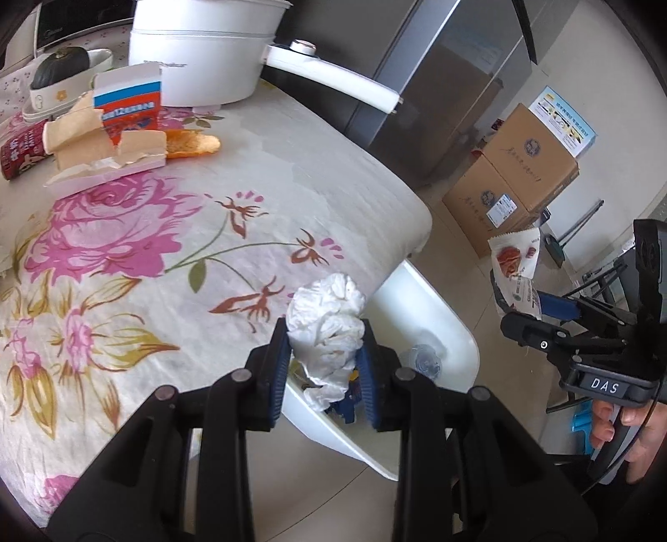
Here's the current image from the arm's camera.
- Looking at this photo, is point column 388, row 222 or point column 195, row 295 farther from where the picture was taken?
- point column 388, row 222
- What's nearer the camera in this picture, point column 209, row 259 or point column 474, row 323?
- point column 209, row 259
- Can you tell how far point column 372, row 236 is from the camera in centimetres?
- 25.5cm
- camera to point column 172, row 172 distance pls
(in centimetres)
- 20.7cm
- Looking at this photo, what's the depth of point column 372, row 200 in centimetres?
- 29.1cm
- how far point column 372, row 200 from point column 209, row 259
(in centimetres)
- 19.5cm
